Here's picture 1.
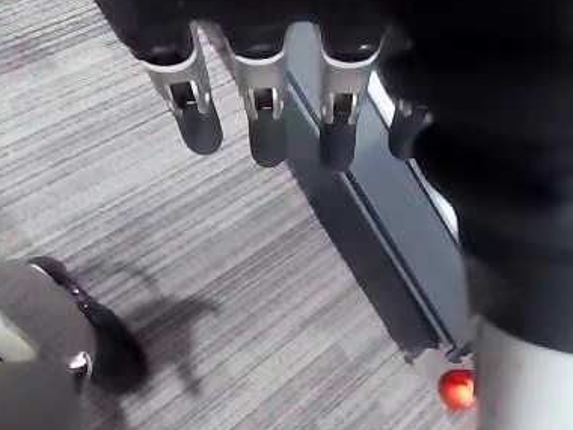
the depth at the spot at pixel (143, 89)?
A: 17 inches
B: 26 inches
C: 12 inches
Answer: B
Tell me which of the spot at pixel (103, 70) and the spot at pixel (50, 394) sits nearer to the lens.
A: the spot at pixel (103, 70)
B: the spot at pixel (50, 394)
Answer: B
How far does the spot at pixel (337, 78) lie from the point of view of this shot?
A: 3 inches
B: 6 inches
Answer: B
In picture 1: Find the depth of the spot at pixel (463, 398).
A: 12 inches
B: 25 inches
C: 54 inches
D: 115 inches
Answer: B
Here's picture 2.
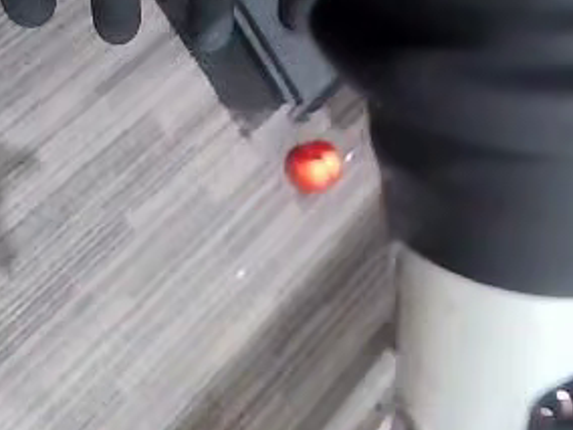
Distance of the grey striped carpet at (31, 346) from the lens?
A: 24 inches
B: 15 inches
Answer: A
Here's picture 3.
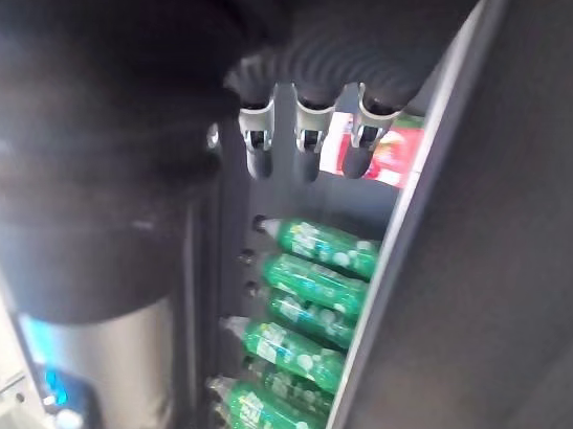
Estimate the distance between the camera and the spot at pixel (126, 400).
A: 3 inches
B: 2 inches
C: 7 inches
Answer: A
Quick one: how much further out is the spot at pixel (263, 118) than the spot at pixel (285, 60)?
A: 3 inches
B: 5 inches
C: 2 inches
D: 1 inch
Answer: A
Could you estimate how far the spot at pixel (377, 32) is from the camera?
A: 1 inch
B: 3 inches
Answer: B
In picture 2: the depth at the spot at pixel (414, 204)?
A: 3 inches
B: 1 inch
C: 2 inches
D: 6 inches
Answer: A
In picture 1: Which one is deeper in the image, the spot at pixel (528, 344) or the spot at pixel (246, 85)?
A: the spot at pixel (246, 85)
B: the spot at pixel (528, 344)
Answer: A
